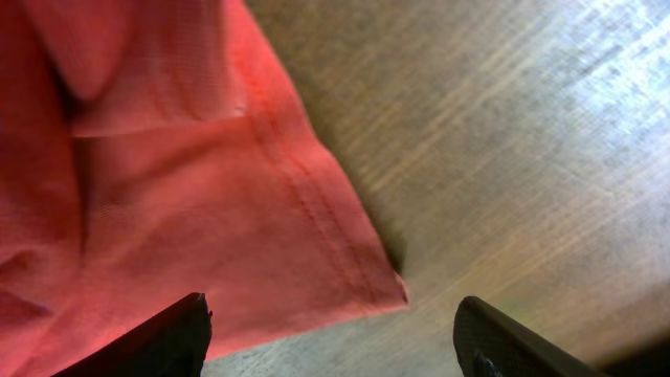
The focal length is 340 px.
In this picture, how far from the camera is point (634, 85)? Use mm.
Approx. 84mm.
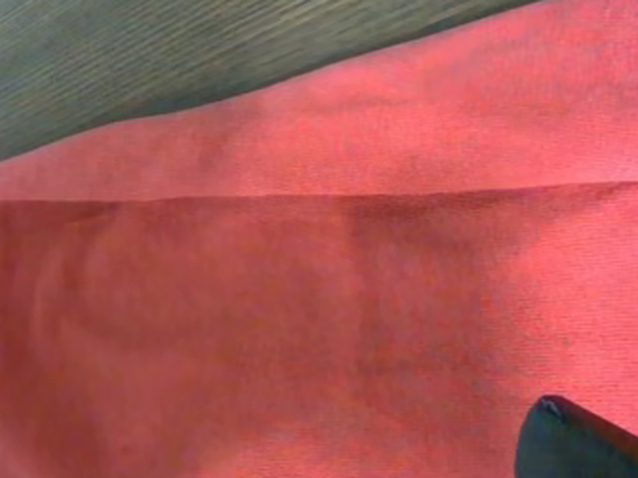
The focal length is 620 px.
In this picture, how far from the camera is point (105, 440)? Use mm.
Approx. 180mm.
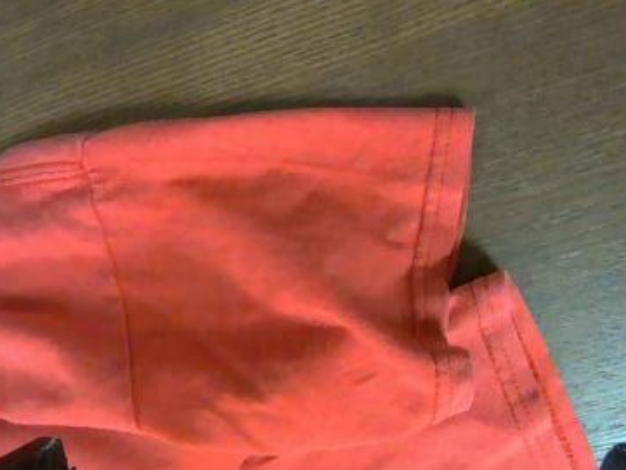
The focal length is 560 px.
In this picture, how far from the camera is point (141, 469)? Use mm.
Approx. 268mm.
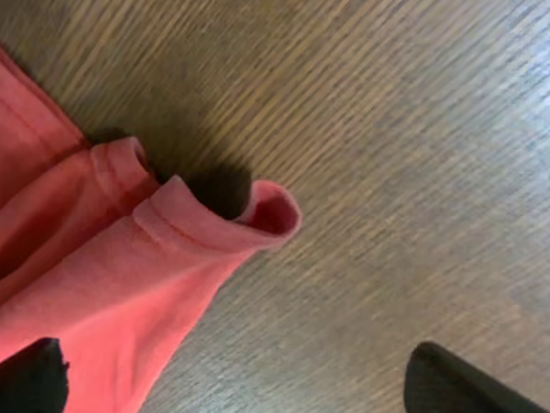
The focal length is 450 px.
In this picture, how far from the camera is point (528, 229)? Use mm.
Approx. 139mm.
